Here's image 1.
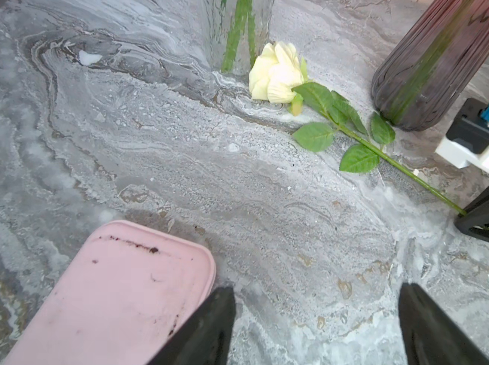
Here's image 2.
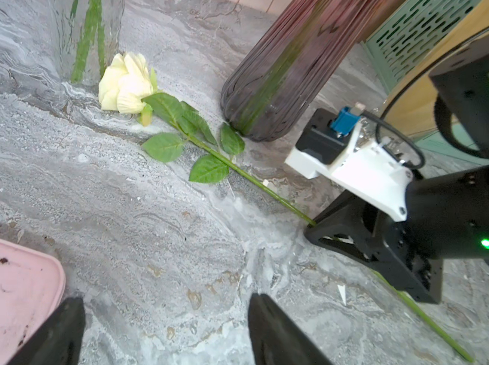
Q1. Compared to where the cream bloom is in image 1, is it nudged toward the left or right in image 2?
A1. left

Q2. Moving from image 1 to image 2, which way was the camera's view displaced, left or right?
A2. right

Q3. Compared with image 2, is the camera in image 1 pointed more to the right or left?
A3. left

